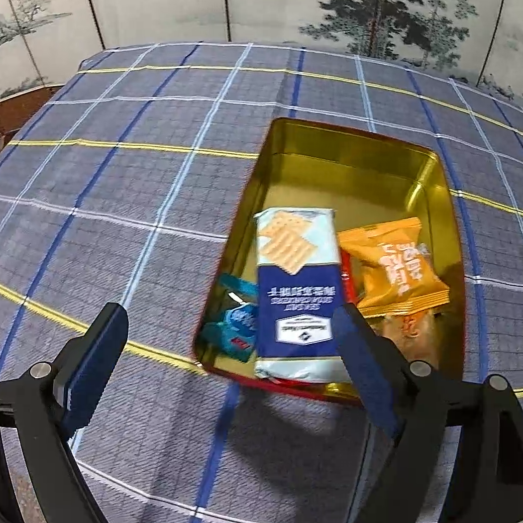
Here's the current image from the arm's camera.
In camera coordinates, the gold-lined tin at pixel (x=351, y=157) has a depth of 295 millimetres.
The blue soda cracker pack at pixel (x=299, y=284) is roughly 51 millimetres across.
Between the small blue packet at pixel (x=234, y=327) and the orange snack bag at pixel (x=396, y=267), the nearer to the camera turns out to be the orange snack bag.
The distance from the camera to the blue soda cracker pack at pixel (x=299, y=284) is 175 millimetres.
